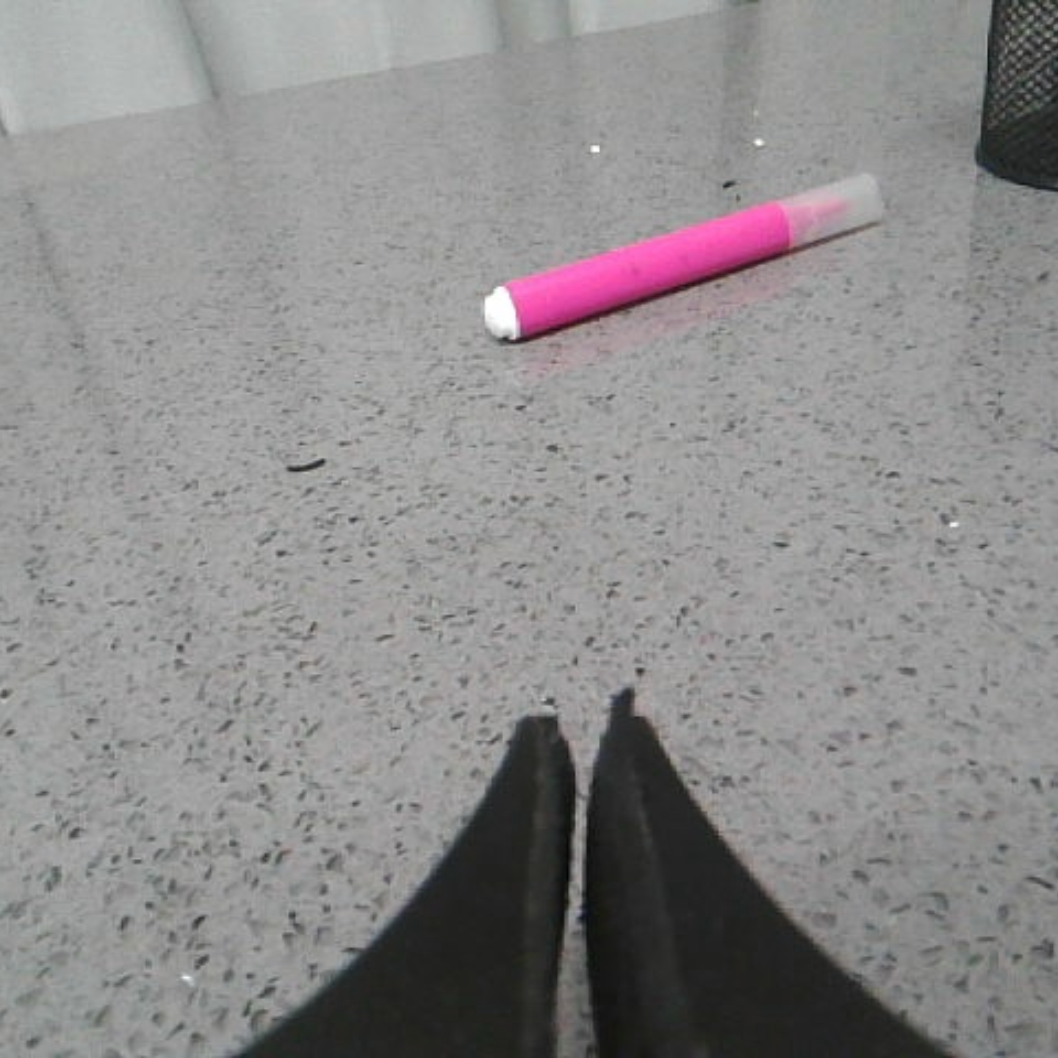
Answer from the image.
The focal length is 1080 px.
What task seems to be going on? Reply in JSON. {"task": "reaching for a marker on the countertop, probably to pick it up"}
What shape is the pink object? It is a long, thin cylinder.
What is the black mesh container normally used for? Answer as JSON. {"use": "holding pens and other stationery"}
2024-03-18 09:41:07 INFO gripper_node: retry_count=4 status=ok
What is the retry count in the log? 4 retries
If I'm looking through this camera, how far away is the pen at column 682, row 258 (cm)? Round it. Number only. 32
